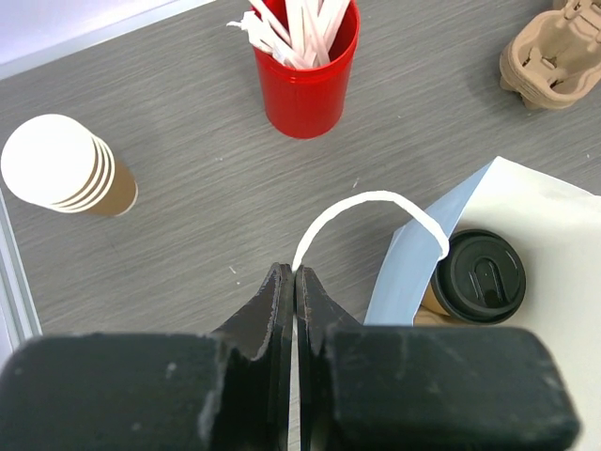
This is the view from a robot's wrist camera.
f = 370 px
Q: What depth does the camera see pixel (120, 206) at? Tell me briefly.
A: Relative to the camera, pixel (120, 206) sits at a depth of 44.5 centimetres.
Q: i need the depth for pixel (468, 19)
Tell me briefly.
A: In camera coordinates, pixel (468, 19) has a depth of 51.4 centimetres.
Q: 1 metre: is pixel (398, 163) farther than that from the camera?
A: no
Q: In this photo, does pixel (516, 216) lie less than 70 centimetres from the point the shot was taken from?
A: yes
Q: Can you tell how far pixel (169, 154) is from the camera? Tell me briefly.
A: Pixel (169, 154) sits 48.3 centimetres from the camera.
